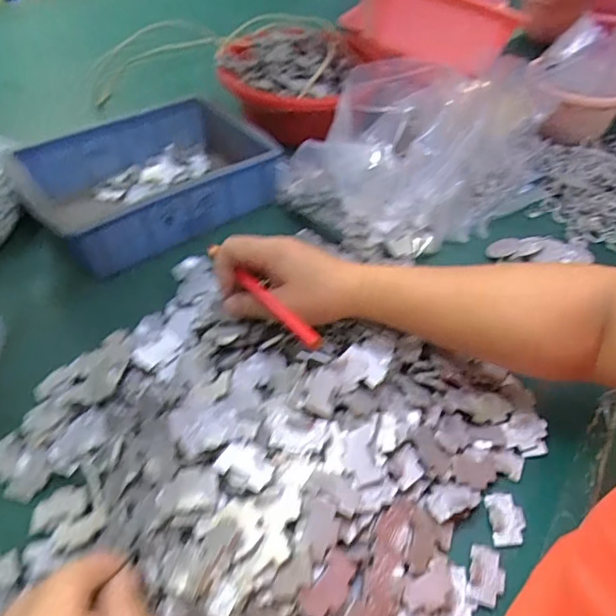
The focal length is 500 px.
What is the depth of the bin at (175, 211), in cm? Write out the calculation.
Opposite edges: (34, 218), (276, 143)
True span ≈ 28.7 cm
Span in the image = sqrt((276 - 34)^2 + (218 - 143)^2) = 253 px
Depth = focal length * true span / span in the image = 500 * 28.7 / 253 = 56.7 cm
